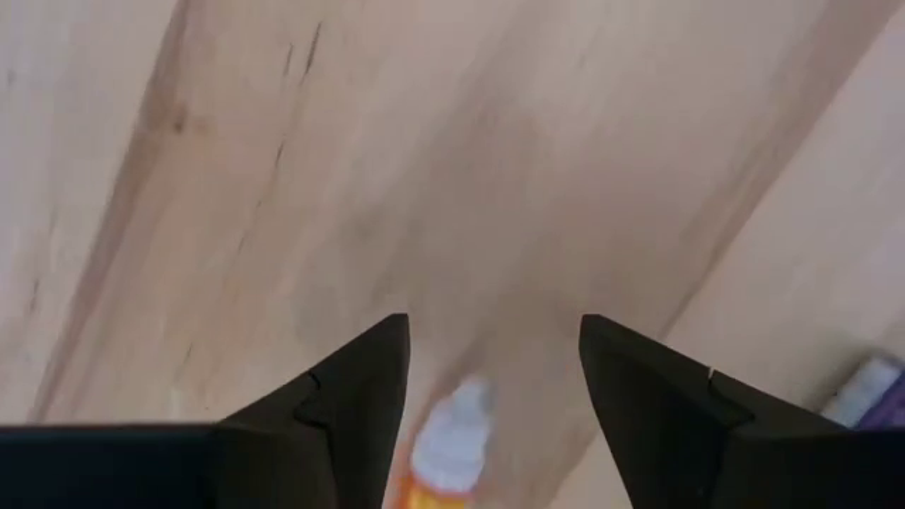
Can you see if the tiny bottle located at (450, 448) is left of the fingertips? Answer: yes
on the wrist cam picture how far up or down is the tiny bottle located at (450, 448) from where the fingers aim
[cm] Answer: 3.8cm down
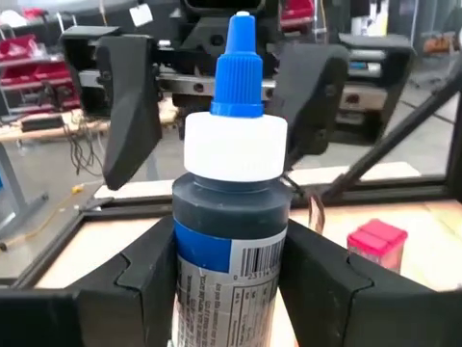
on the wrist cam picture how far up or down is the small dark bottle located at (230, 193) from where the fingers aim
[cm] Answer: 2.3cm up
